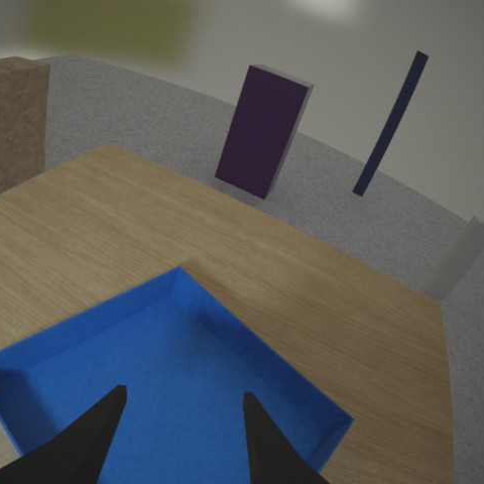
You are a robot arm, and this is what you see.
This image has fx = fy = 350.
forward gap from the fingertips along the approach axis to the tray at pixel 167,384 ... 14.8 centimetres.
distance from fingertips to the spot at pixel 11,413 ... 19.2 centimetres.
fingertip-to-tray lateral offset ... 2.9 centimetres to the left.
